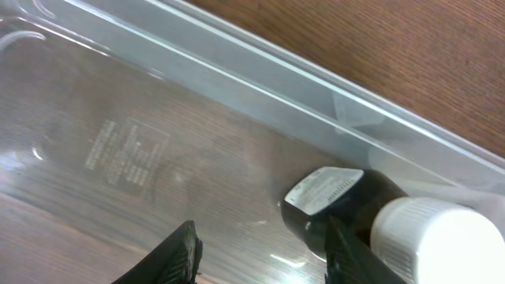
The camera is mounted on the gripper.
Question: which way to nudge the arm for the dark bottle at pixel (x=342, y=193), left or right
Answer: right

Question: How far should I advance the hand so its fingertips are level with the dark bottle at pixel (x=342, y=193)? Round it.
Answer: 3 centimetres

